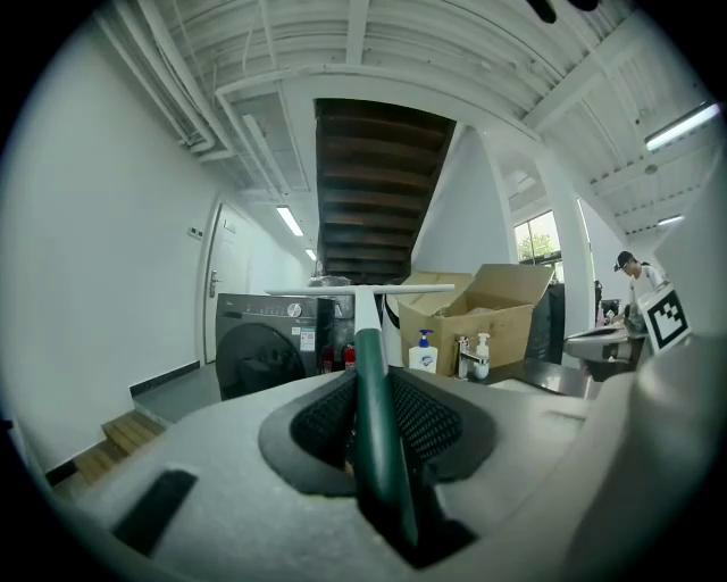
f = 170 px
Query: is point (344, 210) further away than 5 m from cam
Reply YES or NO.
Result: NO
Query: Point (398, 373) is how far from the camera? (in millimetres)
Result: 95 mm
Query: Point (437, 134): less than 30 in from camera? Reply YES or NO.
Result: NO
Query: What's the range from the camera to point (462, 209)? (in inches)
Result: 54.8 in
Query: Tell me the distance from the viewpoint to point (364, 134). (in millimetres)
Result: 1279 mm
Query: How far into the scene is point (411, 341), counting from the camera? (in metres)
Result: 0.818 m
